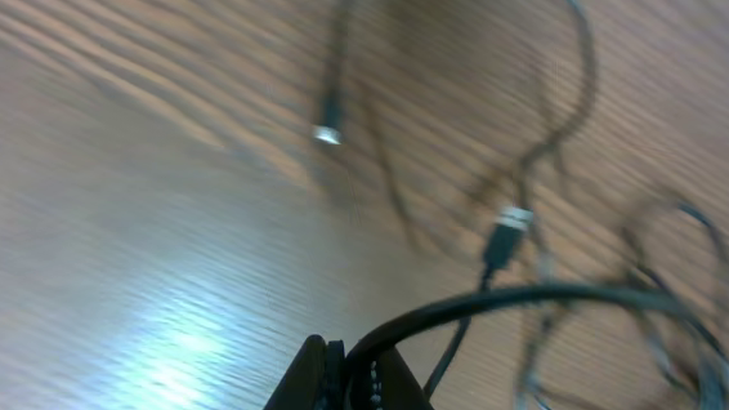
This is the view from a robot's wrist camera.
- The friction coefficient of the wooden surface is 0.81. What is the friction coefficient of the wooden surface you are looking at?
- The wooden surface has a friction coefficient of 0.81.
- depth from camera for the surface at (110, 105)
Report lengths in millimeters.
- roughly 214 millimetres
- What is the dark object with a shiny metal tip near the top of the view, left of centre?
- It is a connector on the end of a cable.
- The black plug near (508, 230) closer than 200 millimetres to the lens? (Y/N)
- N
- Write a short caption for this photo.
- Dark cables above a wooden surface
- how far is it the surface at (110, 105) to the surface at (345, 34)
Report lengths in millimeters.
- roughly 132 millimetres
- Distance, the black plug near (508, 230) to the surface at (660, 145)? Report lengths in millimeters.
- roughly 115 millimetres
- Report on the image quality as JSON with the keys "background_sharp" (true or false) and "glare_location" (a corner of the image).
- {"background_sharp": false, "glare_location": "bottom left"}
